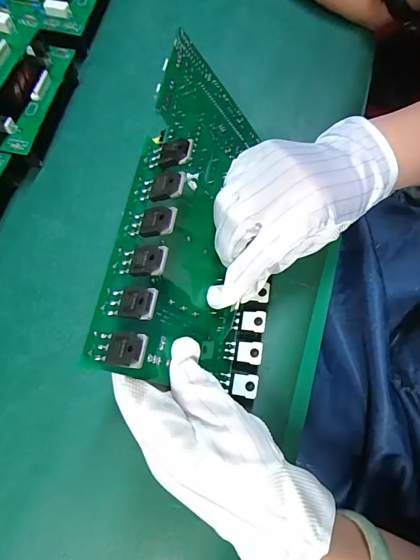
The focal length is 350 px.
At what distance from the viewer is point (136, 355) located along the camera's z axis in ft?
0.53

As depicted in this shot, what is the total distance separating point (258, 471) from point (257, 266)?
0.386 ft

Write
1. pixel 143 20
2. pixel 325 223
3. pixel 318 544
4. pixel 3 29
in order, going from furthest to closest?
pixel 143 20 → pixel 3 29 → pixel 325 223 → pixel 318 544

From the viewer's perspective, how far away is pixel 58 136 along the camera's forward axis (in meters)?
0.33

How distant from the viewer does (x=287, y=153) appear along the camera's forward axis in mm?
226

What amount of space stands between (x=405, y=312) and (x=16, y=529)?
0.40m

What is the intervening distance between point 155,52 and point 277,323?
31.5 cm

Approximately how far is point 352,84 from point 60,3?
1.070ft

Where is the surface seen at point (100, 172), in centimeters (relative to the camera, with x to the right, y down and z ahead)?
(-10.0, -9.8, 32.3)

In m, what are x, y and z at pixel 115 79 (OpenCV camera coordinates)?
(-0.095, -0.201, 0.356)

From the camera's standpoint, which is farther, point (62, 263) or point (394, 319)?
point (394, 319)

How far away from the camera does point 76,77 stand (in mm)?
353

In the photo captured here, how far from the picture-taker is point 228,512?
0.18 meters

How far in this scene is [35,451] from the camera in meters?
0.24

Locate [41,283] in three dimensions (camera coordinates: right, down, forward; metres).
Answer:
(-0.136, 0.003, 0.287)

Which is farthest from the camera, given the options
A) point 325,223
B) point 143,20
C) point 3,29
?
point 143,20

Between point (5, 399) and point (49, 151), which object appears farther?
point (49, 151)

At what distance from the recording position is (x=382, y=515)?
0.31 meters

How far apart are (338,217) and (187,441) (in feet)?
0.53

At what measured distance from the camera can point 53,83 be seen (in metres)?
0.32

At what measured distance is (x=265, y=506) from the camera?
0.591 feet

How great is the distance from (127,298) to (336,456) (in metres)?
0.27

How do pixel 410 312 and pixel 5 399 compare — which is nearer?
pixel 5 399
